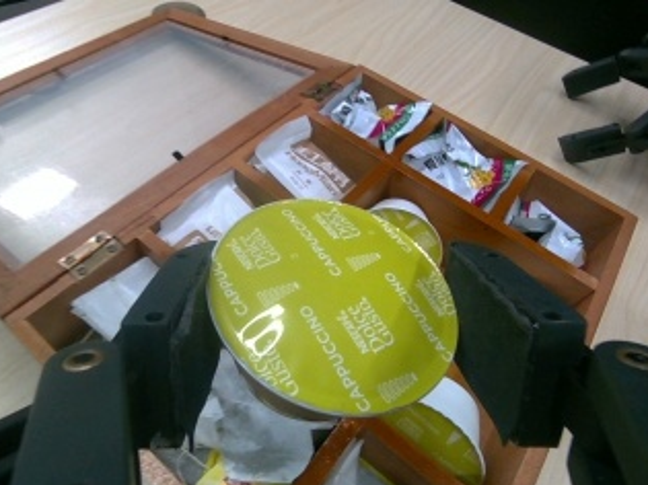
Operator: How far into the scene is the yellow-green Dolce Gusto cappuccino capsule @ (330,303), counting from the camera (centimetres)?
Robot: 9.0 centimetres.
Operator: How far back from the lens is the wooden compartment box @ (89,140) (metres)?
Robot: 0.302 metres.
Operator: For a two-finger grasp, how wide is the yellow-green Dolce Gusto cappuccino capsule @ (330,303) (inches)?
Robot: 2.0 inches.
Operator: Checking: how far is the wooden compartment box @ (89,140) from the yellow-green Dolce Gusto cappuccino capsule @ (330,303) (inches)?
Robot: 10.6 inches.
